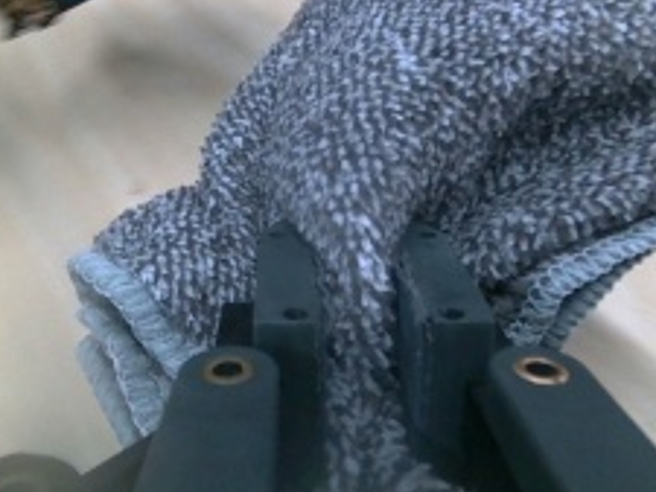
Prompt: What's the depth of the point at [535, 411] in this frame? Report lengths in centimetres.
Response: Roughly 6.4 centimetres.

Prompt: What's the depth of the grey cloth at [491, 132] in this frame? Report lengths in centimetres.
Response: Roughly 9.4 centimetres.

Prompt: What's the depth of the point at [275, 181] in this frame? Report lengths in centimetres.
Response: Roughly 10.3 centimetres.

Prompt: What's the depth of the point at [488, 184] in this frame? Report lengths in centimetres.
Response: Roughly 9.9 centimetres.

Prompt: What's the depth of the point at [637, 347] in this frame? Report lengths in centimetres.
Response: Roughly 17.5 centimetres.

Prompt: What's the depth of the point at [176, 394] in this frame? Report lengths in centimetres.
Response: Roughly 6.6 centimetres.

